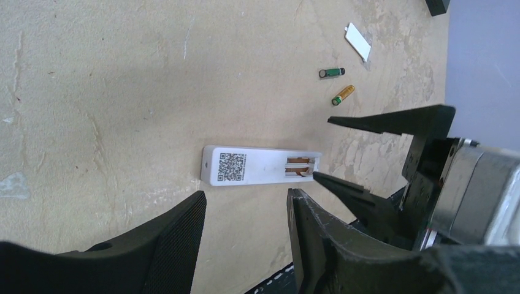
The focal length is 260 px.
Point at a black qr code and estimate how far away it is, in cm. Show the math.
Position in the image: (232, 163)
Edge pixels: (230, 180), (233, 154)
Size in the image = sqrt((233 - 230)^2 + (180 - 154)^2) = 26 px
Physical size ≈ 2.4 cm
Depth = focal length * physical size / size in the image = 260 * 2.4 / 26 = 24.0 cm
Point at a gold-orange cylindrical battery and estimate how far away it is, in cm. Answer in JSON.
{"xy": [349, 89], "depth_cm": 36.3}
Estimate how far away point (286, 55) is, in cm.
29.4
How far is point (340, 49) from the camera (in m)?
0.353
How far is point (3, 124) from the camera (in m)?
0.158
